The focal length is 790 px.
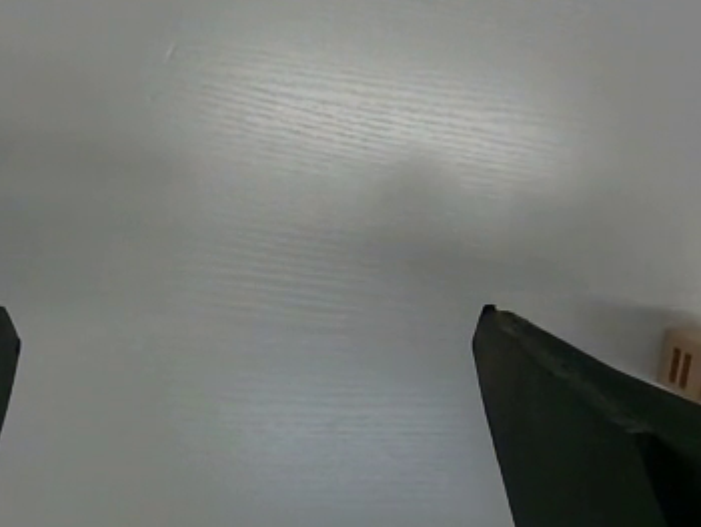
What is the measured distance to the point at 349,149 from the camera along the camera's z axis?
1.113 ft

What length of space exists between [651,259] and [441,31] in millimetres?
160

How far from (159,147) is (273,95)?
0.052 meters

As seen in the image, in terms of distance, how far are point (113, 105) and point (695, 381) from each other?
30.5 centimetres

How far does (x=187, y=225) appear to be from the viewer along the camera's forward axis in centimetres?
32.5

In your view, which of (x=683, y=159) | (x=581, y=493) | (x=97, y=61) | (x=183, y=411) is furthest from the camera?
(x=683, y=159)

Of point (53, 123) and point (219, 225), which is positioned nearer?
point (53, 123)

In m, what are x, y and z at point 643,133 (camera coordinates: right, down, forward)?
(0.139, -0.062, 0.384)

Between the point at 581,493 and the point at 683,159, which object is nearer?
the point at 581,493

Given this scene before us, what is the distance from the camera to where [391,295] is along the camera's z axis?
362 mm

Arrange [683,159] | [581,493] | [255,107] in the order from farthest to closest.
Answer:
[683,159], [255,107], [581,493]

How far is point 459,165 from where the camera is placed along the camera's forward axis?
358mm

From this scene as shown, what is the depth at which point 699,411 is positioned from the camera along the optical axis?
9.7 centimetres

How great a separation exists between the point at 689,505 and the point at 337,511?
320 mm

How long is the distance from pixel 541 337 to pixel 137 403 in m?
0.248

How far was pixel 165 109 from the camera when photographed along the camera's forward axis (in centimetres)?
31.0

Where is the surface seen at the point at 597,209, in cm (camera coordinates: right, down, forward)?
(11.7, -2.6, 38.6)

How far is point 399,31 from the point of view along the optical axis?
0.334 m

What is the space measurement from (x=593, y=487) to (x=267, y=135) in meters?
0.250

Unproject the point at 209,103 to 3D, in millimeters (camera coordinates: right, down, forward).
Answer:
(-58, -66, 315)

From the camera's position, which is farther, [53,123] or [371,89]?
[371,89]

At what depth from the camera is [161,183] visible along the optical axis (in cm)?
31.7

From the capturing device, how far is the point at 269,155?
1.079 ft
